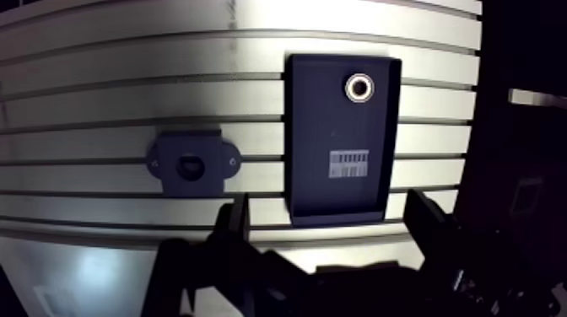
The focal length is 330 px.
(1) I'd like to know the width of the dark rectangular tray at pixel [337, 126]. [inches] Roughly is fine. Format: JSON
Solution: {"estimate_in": 5}
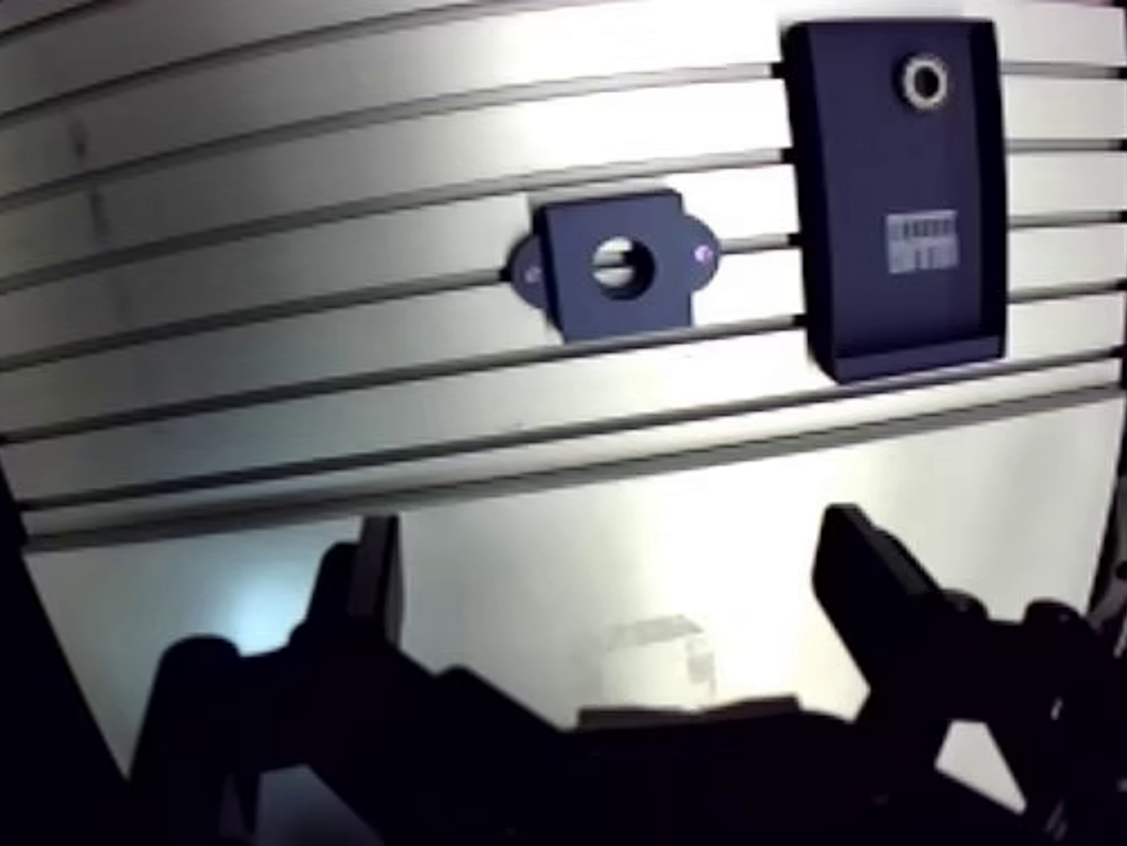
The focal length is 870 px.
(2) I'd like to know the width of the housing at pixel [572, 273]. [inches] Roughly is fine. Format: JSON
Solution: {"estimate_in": 3}
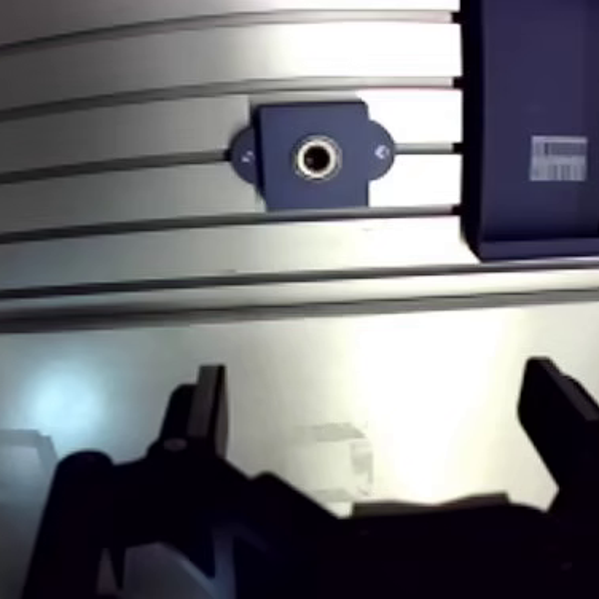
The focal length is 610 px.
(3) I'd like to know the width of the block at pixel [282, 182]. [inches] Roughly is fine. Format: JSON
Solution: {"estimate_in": 3}
